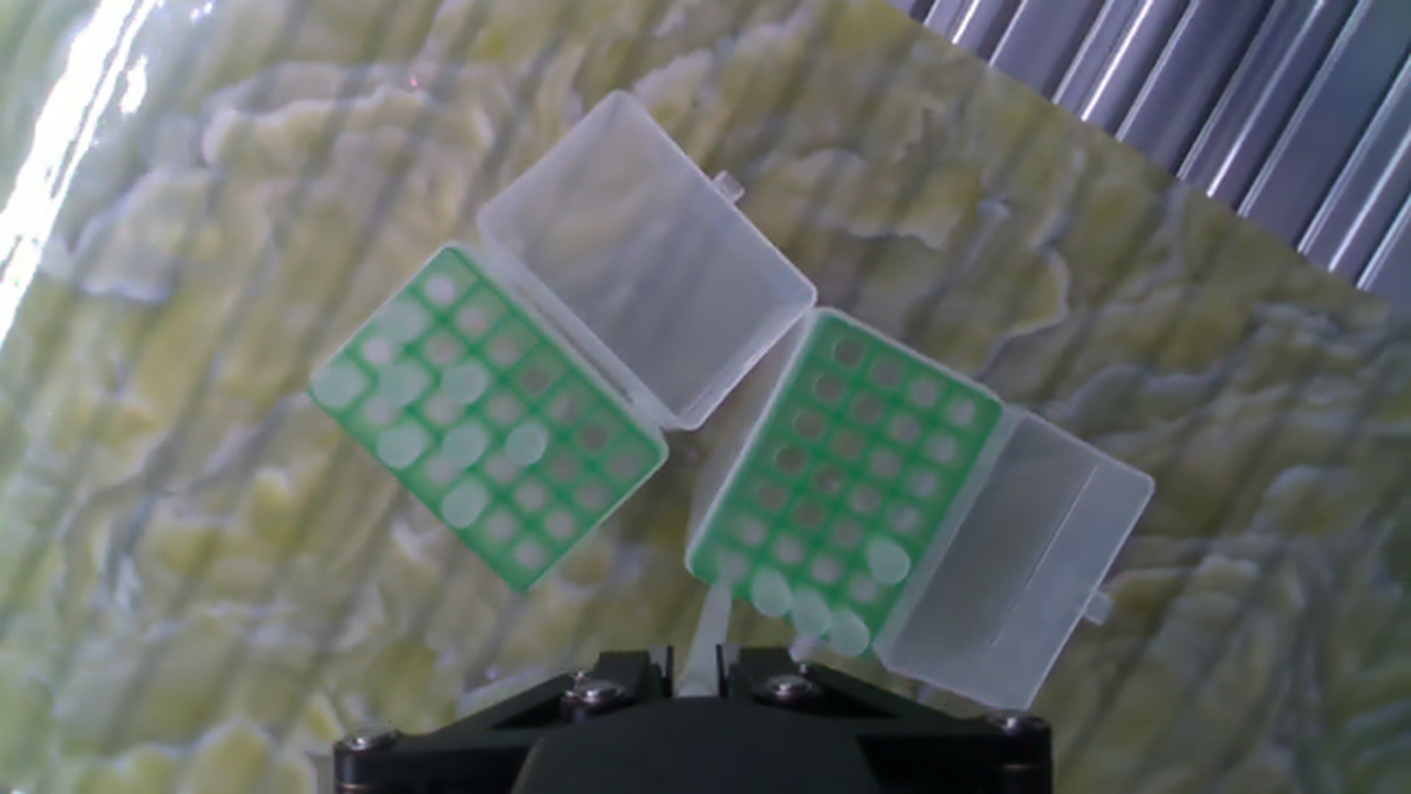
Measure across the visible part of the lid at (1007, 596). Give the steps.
Real span ≈ 13.9 cm
Edge pixels: (955, 691), (1092, 446)
Span in the image = √((1092 − 955)² + (691 − 446)²) = 281 px
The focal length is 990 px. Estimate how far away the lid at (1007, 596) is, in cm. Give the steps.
Distance = focal length × real span / span in the image = 990 × 13.9 / 281 = 49.0 cm
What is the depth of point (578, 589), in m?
0.551
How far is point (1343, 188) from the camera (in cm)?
54.0
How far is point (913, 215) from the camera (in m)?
0.531
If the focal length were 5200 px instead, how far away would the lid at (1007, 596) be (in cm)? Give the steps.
Distance = focal length × real span / span in the image = 5200 × 13.9 / 281 = 257.2 cm
